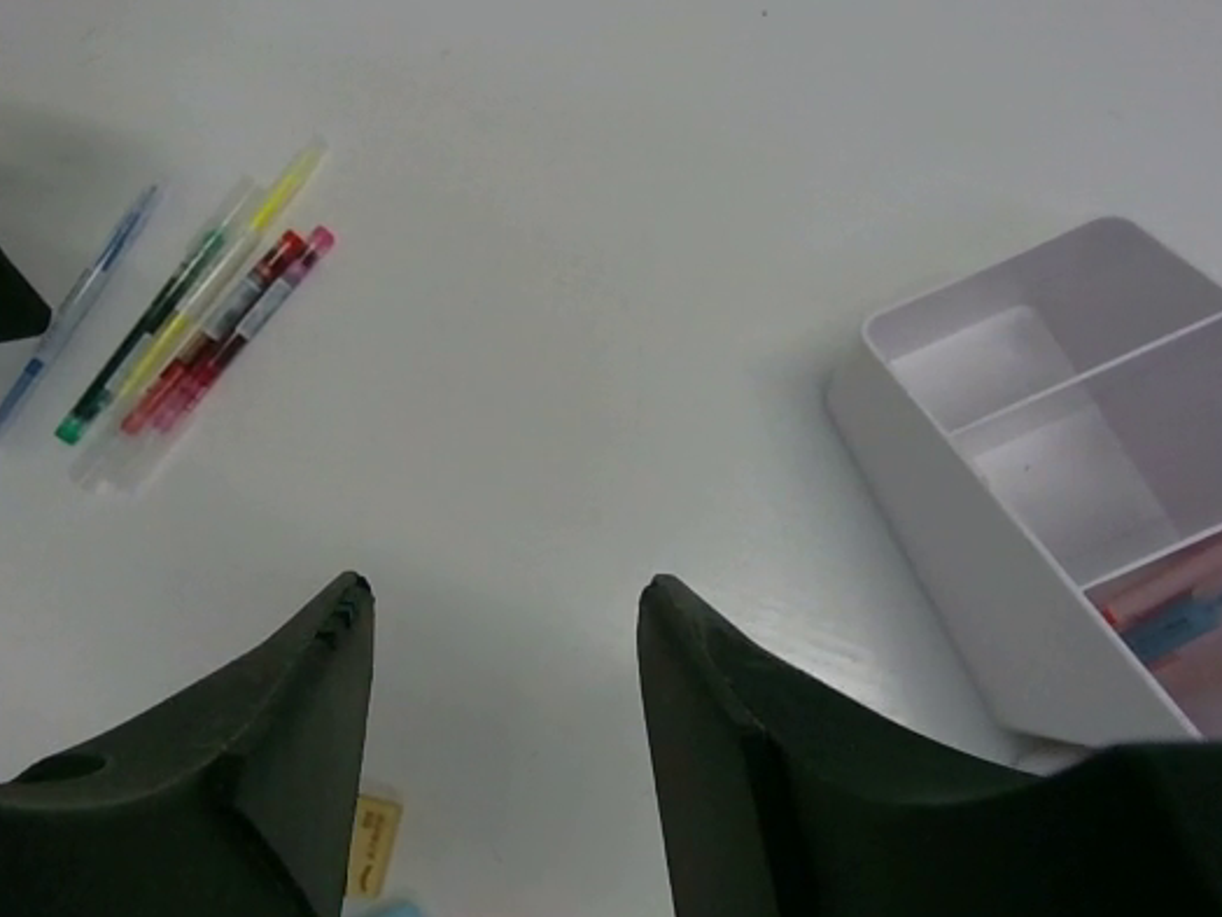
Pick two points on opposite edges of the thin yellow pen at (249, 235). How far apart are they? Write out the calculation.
Actual size ≈ 14.5 cm
Opposite edges: (121, 401), (323, 141)
Apparent size = √((323 - 121)² + (401 - 141)²) = 329 px
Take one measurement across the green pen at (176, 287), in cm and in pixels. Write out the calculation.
Actual size ≈ 13.9 cm
Opposite edges: (61, 439), (255, 185)
Apparent size = √((255 - 61)² + (439 - 185)²) = 320 px
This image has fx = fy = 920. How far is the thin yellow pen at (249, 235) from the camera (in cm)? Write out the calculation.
Depth = focal length × actual size / apparent size = 920 × 14.5 / 329 = 40.5 cm
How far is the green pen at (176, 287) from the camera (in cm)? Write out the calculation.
Depth = focal length × actual size / apparent size = 920 × 13.9 / 320 = 40.0 cm
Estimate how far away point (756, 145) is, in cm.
38.5
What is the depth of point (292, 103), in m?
0.421
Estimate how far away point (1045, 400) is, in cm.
26.5
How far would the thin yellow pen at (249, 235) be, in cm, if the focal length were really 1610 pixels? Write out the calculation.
Depth = focal length × actual size / apparent size = 1610 × 14.5 / 329 = 71.0 cm
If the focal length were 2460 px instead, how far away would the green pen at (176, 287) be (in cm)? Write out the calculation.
Depth = focal length × actual size / apparent size = 2460 × 13.9 / 320 = 106.9 cm
